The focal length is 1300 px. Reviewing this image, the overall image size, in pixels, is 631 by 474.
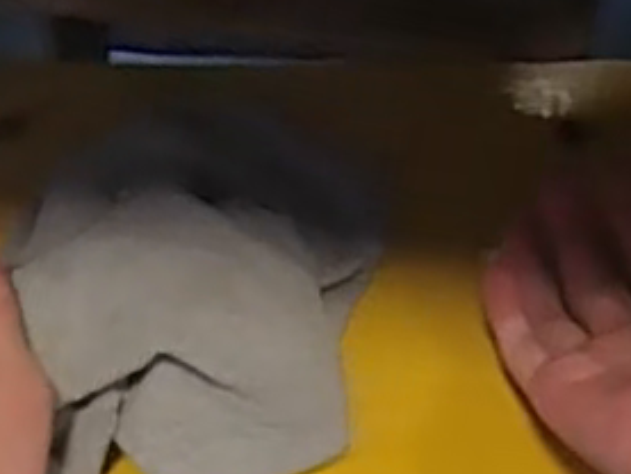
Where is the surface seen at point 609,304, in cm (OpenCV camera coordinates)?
(11.3, 2.6, 49.1)

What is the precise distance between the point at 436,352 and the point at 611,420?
0.11 meters

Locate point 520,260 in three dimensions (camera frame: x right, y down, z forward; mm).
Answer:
(81, 9, 507)

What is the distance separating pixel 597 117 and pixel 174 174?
18.8 centimetres

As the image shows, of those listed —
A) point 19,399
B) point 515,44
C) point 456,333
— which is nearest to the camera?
point 19,399

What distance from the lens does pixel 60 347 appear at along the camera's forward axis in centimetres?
47.9

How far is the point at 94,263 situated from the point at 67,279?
0.040ft

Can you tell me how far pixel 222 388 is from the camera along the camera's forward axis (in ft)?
1.55

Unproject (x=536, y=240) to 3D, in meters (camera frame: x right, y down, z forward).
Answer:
(0.088, 0.001, 0.514)

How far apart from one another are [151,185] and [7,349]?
0.317 ft

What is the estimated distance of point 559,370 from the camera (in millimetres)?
461

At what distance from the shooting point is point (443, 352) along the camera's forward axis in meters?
0.51

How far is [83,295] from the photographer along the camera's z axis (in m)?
0.47

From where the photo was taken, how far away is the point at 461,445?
1.609ft

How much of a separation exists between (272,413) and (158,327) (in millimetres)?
51

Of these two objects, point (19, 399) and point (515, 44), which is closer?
point (19, 399)

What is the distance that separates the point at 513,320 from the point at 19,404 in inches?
7.12

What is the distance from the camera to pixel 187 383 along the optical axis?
470mm

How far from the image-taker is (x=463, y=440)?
0.49 metres

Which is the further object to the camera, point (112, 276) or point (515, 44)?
point (515, 44)

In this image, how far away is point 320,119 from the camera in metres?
0.65

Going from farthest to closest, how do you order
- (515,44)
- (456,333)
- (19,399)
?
(515,44)
(456,333)
(19,399)

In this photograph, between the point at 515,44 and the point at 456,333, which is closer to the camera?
the point at 456,333
